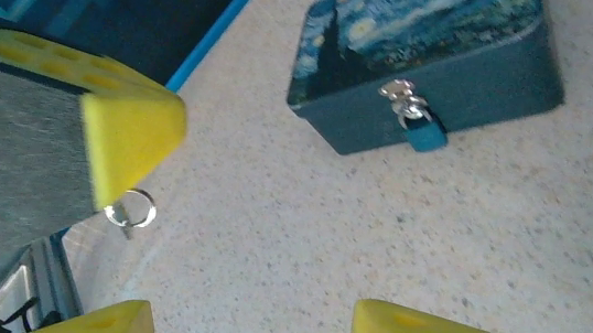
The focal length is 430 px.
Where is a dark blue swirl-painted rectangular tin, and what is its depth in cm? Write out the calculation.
Position in the image: (450, 21)
Opposite edges: (296, 58), (543, 5)
Span in pixels = √((543 − 296)² + (58 − 5)²) = 253 px
Physical span ≈ 17.5 cm
Depth = focal length × physical span ÷ span in pixels = 430 × 17.5 ÷ 253 = 29.7 cm
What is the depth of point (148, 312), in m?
0.09
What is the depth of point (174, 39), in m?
0.73
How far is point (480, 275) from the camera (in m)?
0.25
